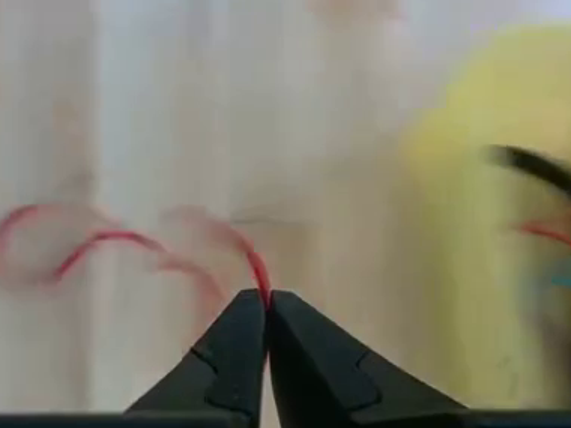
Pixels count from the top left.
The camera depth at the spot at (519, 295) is 21.4 cm.
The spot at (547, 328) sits 21.4 cm from the camera.
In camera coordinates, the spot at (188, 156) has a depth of 19.6 cm.
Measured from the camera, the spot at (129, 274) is 18.4 cm away.
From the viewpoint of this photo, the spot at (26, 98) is 18.6 cm away.
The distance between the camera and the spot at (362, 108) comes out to 21.3 cm.
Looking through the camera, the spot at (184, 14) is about 20.4 cm away.
